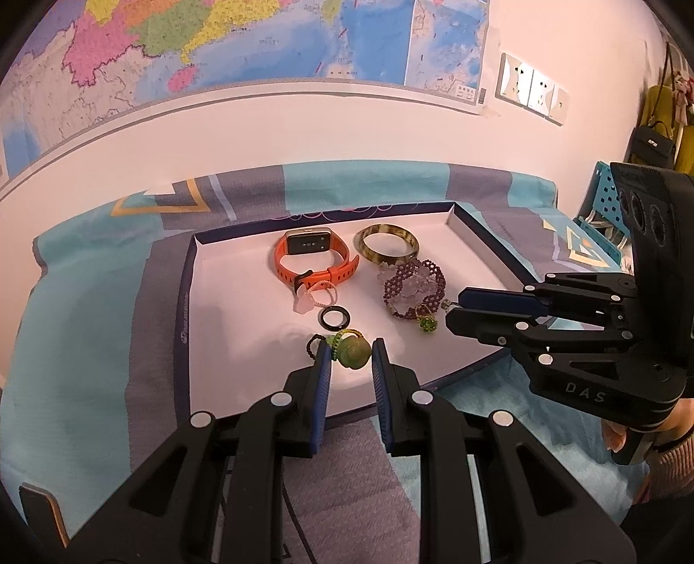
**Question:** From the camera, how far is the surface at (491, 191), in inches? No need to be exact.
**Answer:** 17

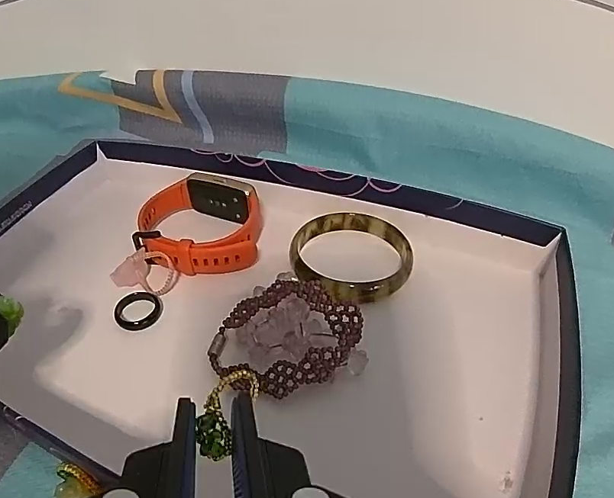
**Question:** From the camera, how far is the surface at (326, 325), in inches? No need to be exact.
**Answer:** 7

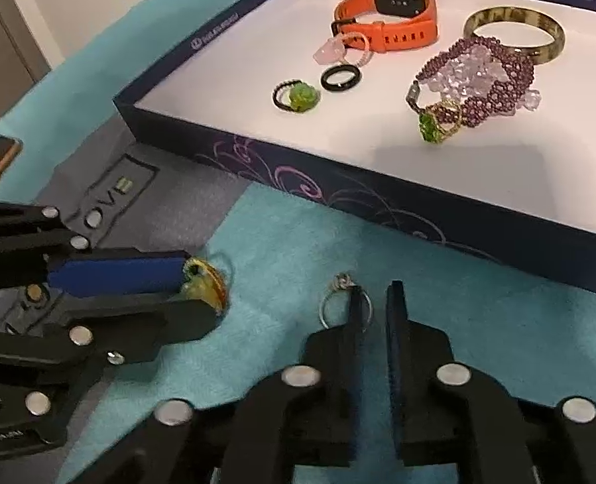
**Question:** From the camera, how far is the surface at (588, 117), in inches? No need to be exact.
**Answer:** 6

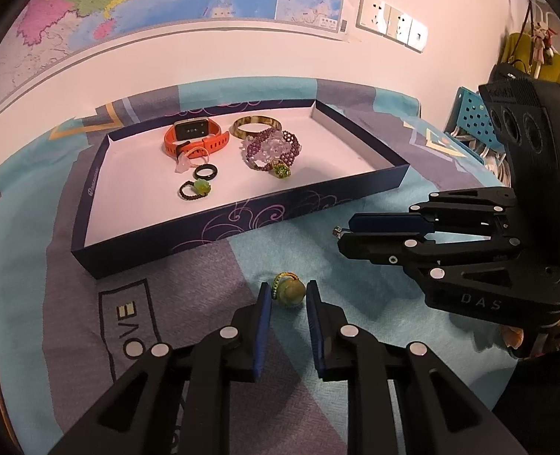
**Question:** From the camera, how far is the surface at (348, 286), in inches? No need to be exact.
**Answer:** 6

